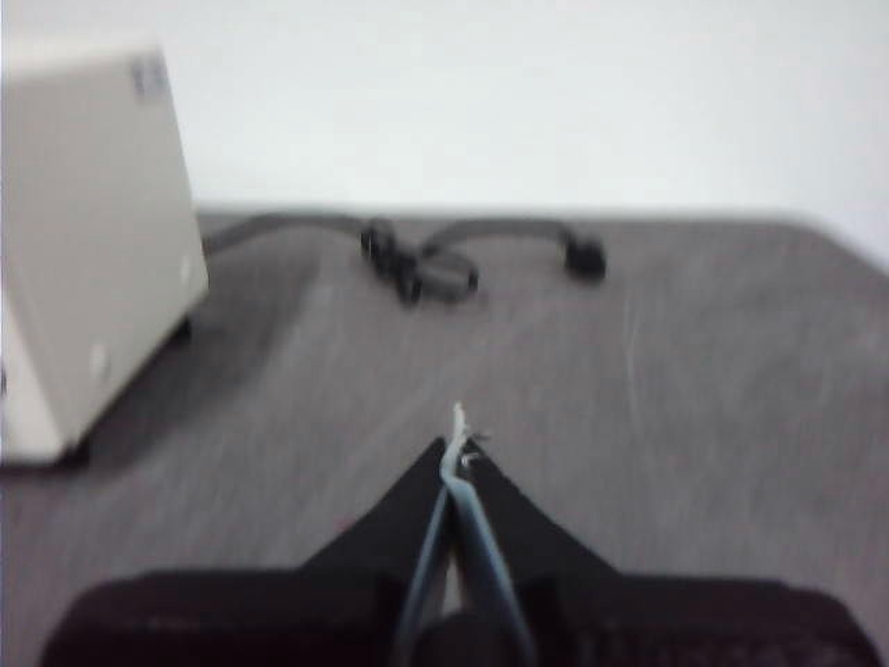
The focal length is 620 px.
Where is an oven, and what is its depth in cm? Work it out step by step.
Pixel: (84, 236)
Edges: (104, 50), (104, 413)
Apparent size = 413 − 50 = 363 px
True size ≈ 18.9 cm
Depth = focal length × true size / apparent size = 620 × 18.9 / 363 = 32.3 cm
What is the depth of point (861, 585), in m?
0.270
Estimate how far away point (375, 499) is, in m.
0.317
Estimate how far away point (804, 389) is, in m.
0.408
